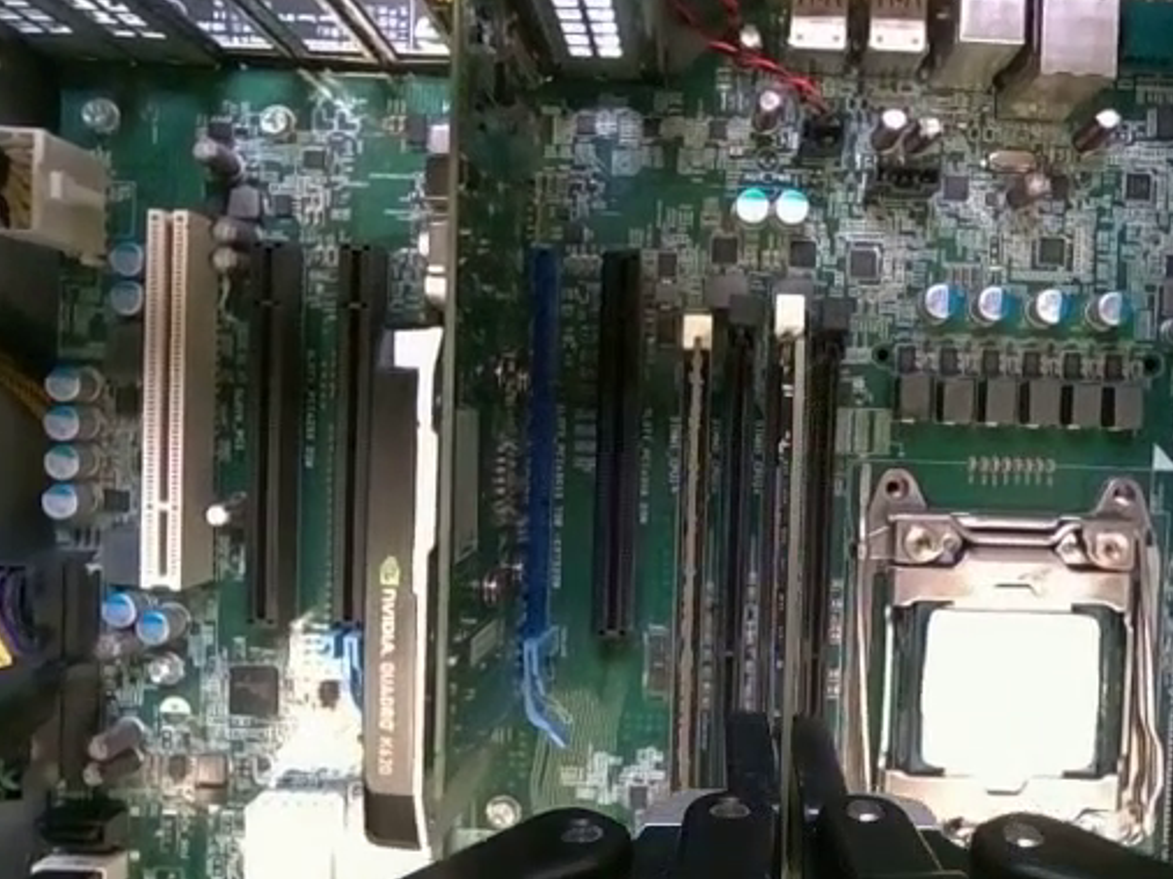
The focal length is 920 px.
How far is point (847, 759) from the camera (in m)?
0.220
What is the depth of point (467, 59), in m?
0.151
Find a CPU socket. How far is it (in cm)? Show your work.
Position in the image: (1004, 631)
Edge pixels: (853, 648), (1154, 661)
Apparent size = sqrt((1154 - 853)^2 + (661 - 648)^2) = 301 px
Physical size ≈ 7.4 cm
Depth = focal length * physical size / apparent size = 920 * 7.4 / 301 = 22.6 cm
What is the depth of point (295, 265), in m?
0.215
